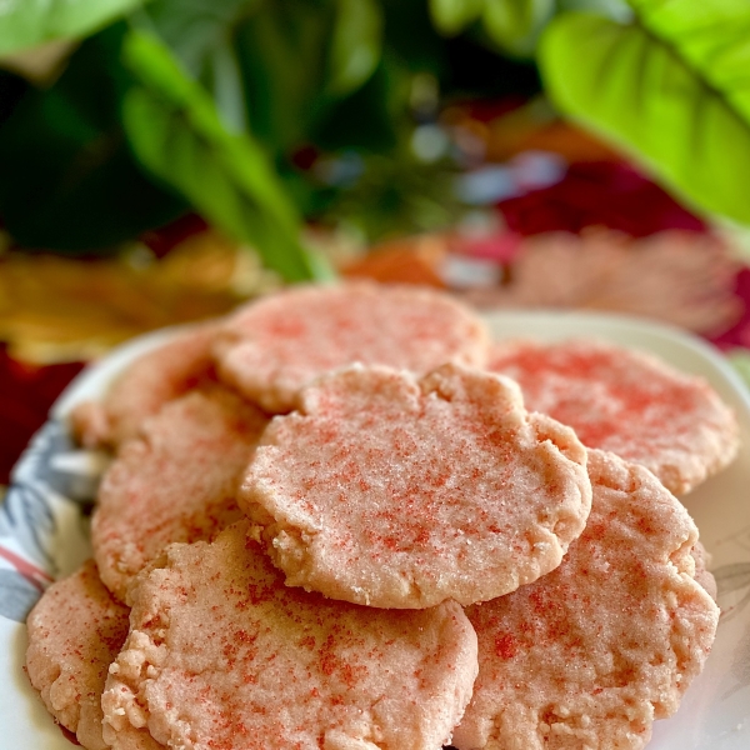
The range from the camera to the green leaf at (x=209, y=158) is 0.392m.
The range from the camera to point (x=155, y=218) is 0.457m.
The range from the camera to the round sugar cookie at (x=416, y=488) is 0.276m.
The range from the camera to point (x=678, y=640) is 0.267m.
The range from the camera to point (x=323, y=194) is 0.499m.
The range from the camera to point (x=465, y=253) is 0.469m.
